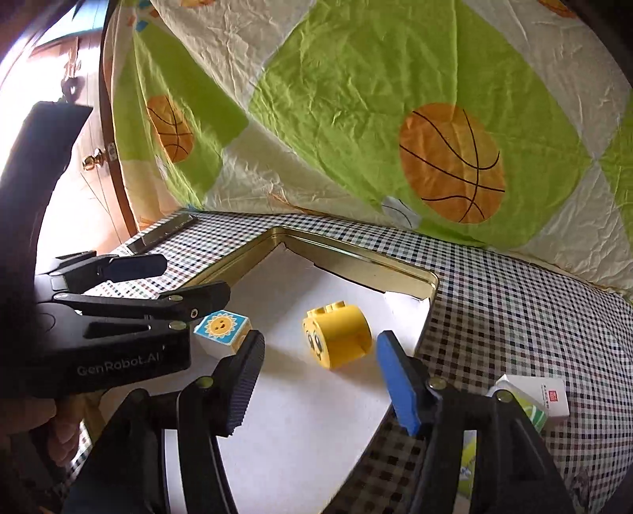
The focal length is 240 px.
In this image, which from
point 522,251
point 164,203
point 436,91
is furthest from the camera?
point 164,203

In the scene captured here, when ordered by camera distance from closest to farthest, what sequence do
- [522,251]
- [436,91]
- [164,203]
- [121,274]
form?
[121,274]
[436,91]
[522,251]
[164,203]

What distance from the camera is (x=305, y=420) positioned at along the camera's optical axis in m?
0.149

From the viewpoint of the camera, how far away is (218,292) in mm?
136

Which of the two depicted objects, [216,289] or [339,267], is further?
[339,267]

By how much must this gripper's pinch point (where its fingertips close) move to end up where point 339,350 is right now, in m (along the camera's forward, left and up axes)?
(0.031, -0.013, -0.017)

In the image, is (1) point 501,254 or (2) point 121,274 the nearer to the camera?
(2) point 121,274

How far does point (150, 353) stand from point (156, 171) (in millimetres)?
583

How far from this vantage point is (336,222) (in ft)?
1.308

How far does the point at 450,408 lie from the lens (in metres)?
0.061

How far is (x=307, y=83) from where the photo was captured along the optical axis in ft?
0.830

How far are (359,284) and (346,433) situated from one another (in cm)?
16.2

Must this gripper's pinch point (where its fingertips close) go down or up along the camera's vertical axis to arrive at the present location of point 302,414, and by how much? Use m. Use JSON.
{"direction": "down", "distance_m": 0.066}

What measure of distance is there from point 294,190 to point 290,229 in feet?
0.453

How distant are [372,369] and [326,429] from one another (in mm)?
62

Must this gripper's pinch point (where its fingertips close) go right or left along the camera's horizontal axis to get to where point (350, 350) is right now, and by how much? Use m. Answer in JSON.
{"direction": "right", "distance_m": 0.021}

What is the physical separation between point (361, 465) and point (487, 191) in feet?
1.085

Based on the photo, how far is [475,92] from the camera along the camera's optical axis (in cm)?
18.5

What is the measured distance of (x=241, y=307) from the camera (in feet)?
0.769

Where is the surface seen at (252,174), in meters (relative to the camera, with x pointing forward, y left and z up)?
(0.391, 0.118, 0.171)

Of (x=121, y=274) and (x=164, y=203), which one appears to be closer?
(x=121, y=274)

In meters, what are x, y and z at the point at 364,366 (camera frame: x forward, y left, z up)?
(0.184, -0.036, -0.076)

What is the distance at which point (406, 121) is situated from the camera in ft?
0.806

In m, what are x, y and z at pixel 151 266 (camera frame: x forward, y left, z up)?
(0.157, 0.132, 0.004)

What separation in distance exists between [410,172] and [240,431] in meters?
0.334

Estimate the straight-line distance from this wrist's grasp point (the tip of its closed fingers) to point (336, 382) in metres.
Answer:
0.067

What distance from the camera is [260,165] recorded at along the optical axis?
14.84 inches
